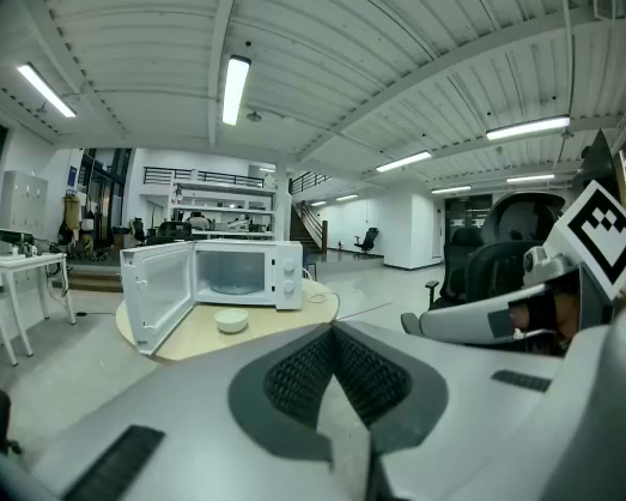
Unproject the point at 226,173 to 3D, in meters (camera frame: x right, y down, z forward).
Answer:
(-2.525, -2.176, 4.736)

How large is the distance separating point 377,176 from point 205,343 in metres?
5.314

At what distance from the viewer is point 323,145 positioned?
316.4 cm

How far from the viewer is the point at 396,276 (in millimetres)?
4481

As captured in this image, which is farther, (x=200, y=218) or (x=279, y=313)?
(x=200, y=218)

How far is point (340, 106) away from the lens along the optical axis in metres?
2.167

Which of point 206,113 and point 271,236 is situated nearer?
point 206,113

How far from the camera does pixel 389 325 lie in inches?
86.56

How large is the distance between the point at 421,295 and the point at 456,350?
3.725 m

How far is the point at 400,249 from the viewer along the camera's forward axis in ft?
16.931

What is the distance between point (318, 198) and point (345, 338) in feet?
20.730

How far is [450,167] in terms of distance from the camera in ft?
12.084

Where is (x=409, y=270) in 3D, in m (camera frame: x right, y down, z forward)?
(2.889, 0.637, 4.981)

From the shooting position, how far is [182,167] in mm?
4341

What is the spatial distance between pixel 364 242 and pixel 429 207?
2442 millimetres

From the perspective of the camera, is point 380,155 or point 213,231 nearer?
point 213,231

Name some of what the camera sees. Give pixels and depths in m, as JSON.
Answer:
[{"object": "bowl", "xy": [231, 320], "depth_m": 0.526}]

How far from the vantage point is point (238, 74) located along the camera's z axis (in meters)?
1.239
